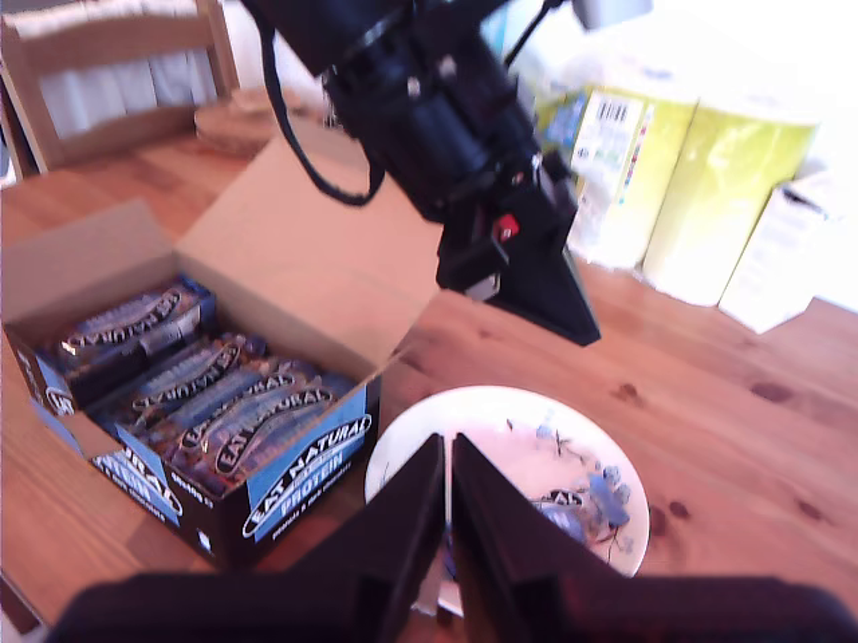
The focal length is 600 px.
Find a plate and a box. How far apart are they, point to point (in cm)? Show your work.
Plate: pixel (540, 442), depth ≈ 48.3 cm
Box: pixel (331, 280), depth ≈ 47.4 cm
Difference in the image plane ≈ 20.9 cm
Depth difference = 48.3 - 47.4 = 0.9 cm
Distance = √(difference in the image plane² + depth difference²) = √(20.9² + 0.9²) = 20.9 cm
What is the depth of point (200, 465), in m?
0.371
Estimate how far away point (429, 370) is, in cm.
55.9
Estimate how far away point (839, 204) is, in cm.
57.6
